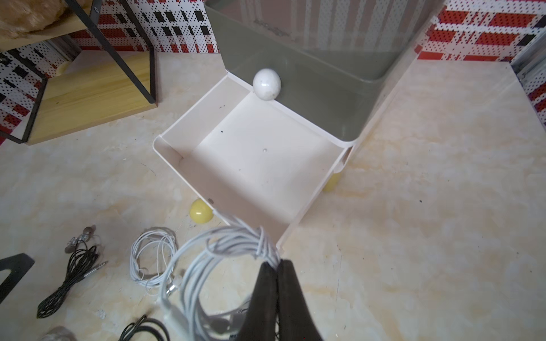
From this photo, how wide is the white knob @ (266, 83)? About 0.028 m.
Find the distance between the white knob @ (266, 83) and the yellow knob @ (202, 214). Best guess: 0.153 m.
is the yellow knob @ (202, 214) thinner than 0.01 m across nope
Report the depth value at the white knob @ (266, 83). 0.189 m from the camera.
